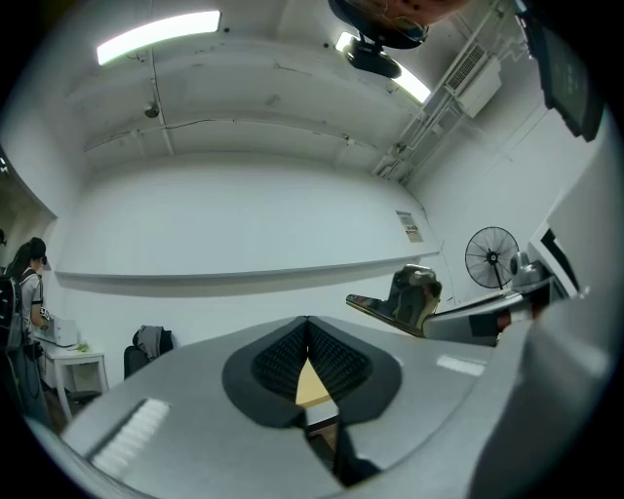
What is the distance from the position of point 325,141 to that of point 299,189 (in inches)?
35.35

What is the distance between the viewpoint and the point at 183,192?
1200 millimetres

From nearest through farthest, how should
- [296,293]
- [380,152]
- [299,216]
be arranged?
[296,293] → [299,216] → [380,152]

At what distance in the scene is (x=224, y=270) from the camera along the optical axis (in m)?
1.04

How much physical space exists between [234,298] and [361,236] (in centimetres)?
144.8

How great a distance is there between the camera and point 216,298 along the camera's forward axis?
1.08 metres

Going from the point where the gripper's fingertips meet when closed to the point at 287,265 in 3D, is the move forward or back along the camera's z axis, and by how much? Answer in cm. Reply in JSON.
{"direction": "forward", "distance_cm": 111.2}

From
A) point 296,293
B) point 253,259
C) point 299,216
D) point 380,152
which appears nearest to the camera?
point 253,259

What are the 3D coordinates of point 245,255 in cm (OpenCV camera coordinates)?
(-53.8, 6.3, 114.8)

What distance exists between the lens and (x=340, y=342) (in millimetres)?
69

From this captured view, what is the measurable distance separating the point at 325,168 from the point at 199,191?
1710 mm

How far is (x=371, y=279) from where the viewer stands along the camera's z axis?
166.1 centimetres

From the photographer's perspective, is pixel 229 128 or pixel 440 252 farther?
pixel 440 252

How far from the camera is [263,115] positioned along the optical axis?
1.42 m

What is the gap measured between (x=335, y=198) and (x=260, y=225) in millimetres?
1017

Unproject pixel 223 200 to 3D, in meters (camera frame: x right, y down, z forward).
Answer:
(-0.869, -0.480, 1.308)

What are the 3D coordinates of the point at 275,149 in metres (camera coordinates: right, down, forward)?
(-0.493, -1.379, 1.799)

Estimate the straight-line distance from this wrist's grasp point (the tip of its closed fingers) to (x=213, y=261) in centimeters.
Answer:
121.8

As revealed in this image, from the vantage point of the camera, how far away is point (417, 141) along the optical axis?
189.7 cm

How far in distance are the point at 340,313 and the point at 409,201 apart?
2554 mm

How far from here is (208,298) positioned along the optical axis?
1.05 m

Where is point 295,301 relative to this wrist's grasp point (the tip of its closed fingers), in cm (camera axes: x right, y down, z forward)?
(-14.3, 43.2, 117.3)

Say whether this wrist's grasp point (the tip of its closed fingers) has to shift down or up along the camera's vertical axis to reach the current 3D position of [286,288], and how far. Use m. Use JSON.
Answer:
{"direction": "down", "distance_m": 0.321}

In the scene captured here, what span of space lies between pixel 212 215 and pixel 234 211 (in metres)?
0.21

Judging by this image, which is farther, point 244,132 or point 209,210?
point 244,132

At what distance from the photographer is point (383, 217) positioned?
196.2cm

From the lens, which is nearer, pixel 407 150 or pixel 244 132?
pixel 244 132
